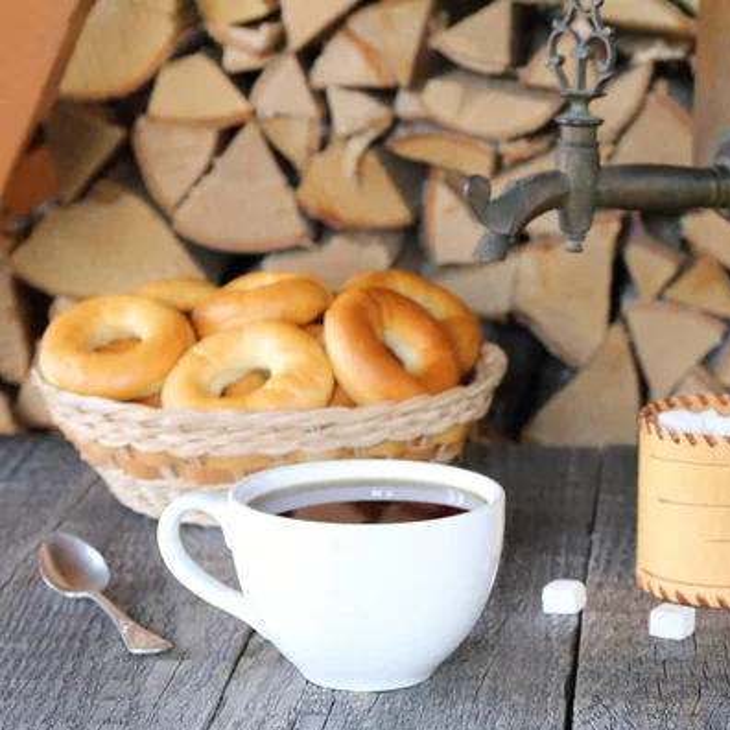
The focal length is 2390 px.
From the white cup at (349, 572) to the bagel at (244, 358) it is 243 millimetres.
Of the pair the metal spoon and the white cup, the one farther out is the metal spoon.
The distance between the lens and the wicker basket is 1081 millimetres.
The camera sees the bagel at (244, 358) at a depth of 1120 millimetres.
